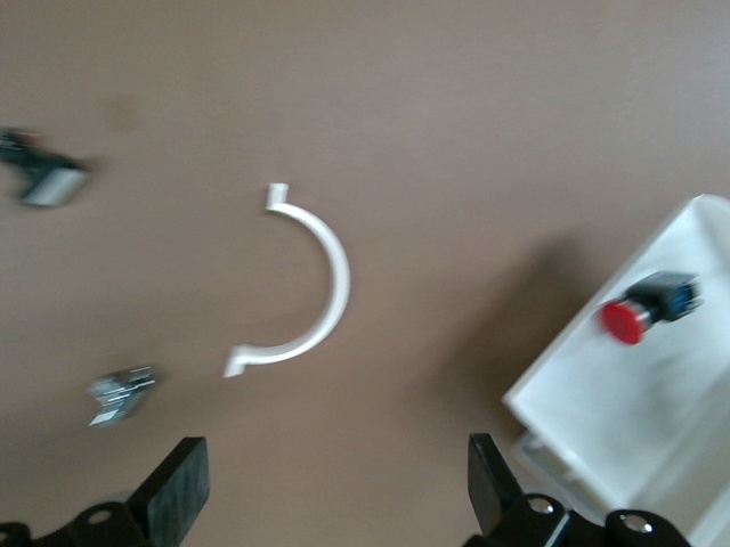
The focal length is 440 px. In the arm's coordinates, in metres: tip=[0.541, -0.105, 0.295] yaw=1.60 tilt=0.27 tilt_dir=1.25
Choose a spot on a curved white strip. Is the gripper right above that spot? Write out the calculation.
Curved white strip: pixel (244, 356)
Going straight down, the gripper lands at: (283, 290)
Gap right in the picture ≈ -0.043 m
Gap up in the picture ≈ -0.060 m
Picture right, in the arm's axes = (cos(yaw), sin(yaw)) = (cos(1.60), sin(1.60)) = (-0.029, 1.000)
Picture up, in the arm's axes = (-sin(yaw), cos(yaw)) = (-1.000, -0.029)
Move = gap right · picture right + gap up · picture up = -0.043 · (-0.029, 1.000) + (-0.060) · (-1.000, -0.029) = (0.061, -0.041) m
New position = tip + move = (0.541, -0.105) + (0.061, -0.041) = (0.602, -0.146) m
Length of the move = √(0.061² + (-0.041)²) = 0.073 m
Lined up (within 0.02 m)? 0.073 ≥ 0.02, so no
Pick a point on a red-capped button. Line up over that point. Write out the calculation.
Red-capped button: pixel (622, 319)
Going straight down, the gripper lands at: (283, 290)
Gap right in the picture ≈ 0.268 m
Gap up in the picture ≈ -0.014 m
Picture right, in the arm's axes = (cos(yaw), sin(yaw)) = (cos(1.60), sin(1.60)) = (-0.029, 1.000)
Picture up, in the arm's axes = (-sin(yaw), cos(yaw)) = (-1.000, -0.029)
Move = gap right · picture right + gap up · picture up = 0.268 · (-0.029, 1.000) + (-0.014) · (-1.000, -0.029) = (0.006, 0.268) m
New position = tip + move = (0.541, -0.105) + (0.006, 0.268) = (0.547, 0.163) m
Length of the move = √(0.006² + 0.268²) = 0.268 m
Lined up before the move (within 0.02 m)? 0.268 ≥ 0.02, so no
